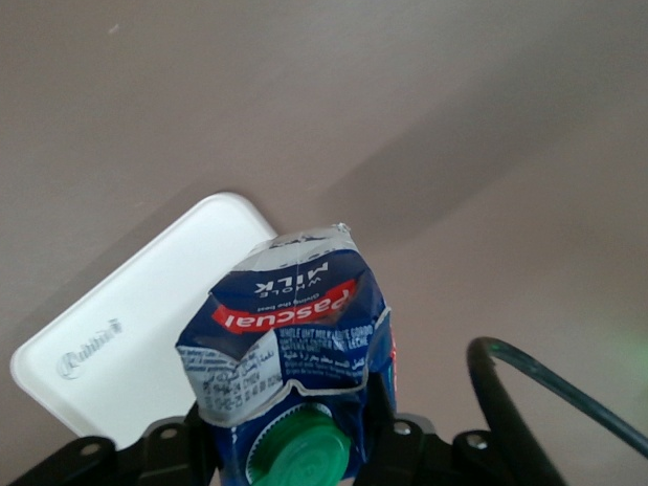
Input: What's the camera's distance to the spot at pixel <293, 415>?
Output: Approximately 12.0 cm.
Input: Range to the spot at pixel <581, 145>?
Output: Approximately 43.2 cm.
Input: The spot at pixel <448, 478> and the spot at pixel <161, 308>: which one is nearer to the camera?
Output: The spot at pixel <448, 478>.
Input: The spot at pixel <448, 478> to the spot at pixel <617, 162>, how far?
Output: Approximately 47.0 cm.
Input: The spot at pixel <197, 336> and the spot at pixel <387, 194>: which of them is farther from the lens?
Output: The spot at pixel <387, 194>.
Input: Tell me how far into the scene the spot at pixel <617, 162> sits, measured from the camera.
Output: Approximately 44.1 cm.
